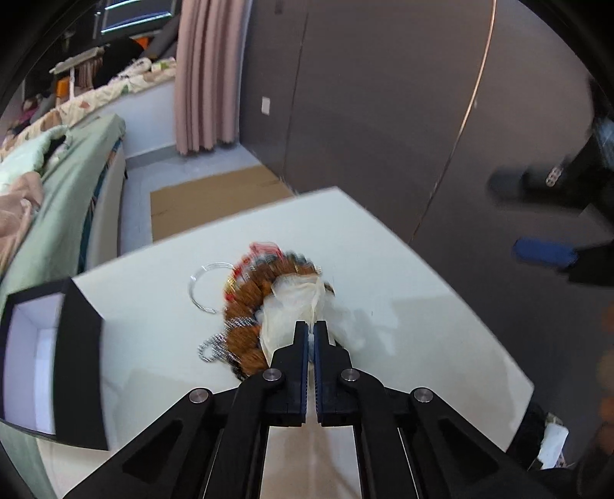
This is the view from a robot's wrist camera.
From the camera's point of view, which is nearer: the spot at (279, 116) or the spot at (250, 94)? -> spot at (279, 116)
Which would the camera see as farther away: the spot at (413, 231) or the spot at (255, 249)? -> spot at (413, 231)
Between the spot at (184, 153) and the spot at (301, 106), how far is it, in m? Just the number. -> 0.87
Distance, the spot at (413, 231) to the spot at (250, 94), in m? Just the number. -> 1.27
Find the distance between the spot at (254, 291) and the camera. Report lengths in m. Just the number. -> 0.16
